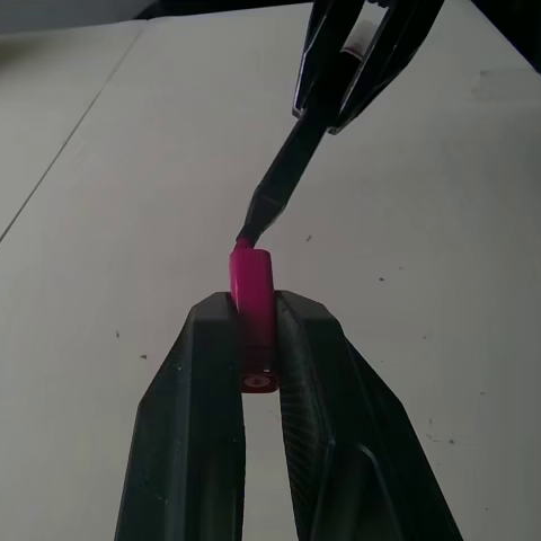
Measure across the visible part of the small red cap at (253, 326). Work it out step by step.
Physical size ~ 3.3 cm
Edges: (249, 244), (257, 393)
Size in the image = sqrt((257 - 249)**2 + (393 - 244)**2) = 149 px
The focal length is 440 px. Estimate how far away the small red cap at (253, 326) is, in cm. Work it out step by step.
Depth = focal length * physical size / size in the image = 440 * 3.3 / 149 = 9.7 cm
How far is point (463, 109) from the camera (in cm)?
30.3
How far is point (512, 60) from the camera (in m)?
0.350
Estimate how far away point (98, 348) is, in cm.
19.9
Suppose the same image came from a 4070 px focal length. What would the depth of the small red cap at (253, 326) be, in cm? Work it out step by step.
Depth = focal length * physical size / size in the image = 4070 * 3.3 / 149 = 90.1 cm
